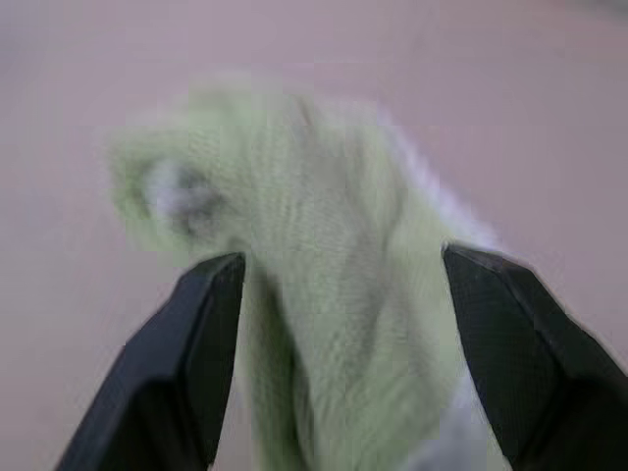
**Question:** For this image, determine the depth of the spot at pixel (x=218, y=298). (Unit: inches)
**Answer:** Roughly 3.0 inches.

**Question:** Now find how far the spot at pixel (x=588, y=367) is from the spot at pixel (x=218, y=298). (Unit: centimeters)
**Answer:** Close to 6.4 centimeters.

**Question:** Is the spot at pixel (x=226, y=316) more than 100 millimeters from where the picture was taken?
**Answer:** no

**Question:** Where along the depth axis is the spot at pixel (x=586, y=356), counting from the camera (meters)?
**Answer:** The depth is 0.061 meters.

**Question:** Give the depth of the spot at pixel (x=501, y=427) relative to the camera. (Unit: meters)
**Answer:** It's 0.074 meters away.

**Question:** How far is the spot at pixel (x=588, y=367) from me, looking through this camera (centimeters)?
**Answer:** 6.0 centimeters, roughly.

